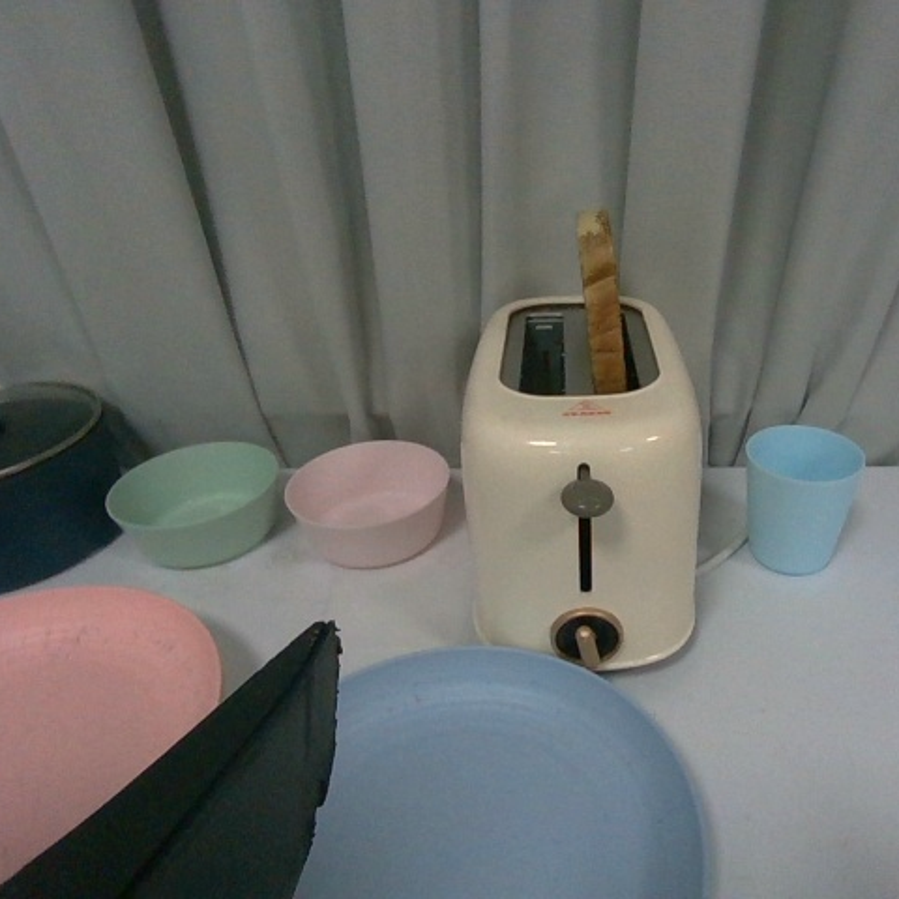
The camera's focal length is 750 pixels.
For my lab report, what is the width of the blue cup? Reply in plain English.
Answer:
I'd put it at 6.6 centimeters.
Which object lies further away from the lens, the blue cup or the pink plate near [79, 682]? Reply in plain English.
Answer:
That would be the blue cup.
